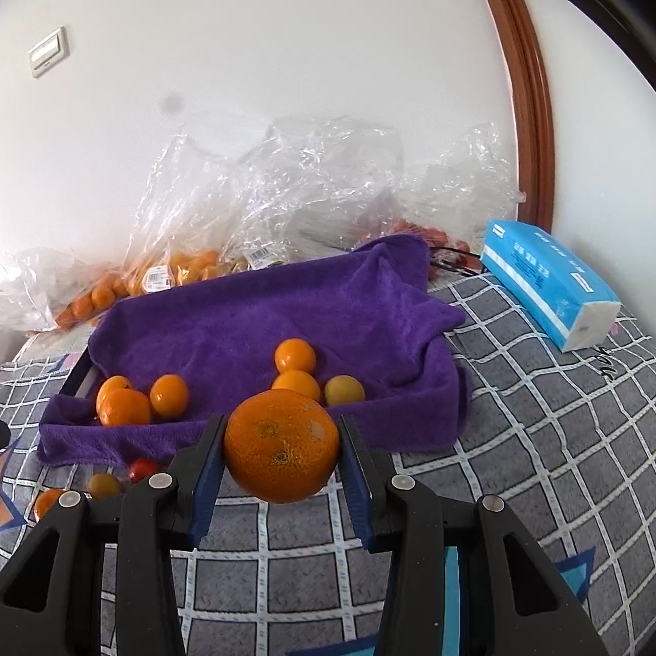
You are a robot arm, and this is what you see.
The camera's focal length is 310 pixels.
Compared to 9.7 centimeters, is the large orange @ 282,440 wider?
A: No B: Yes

A

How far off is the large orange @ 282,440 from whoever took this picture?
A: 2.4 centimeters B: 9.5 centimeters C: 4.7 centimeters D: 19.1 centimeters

B

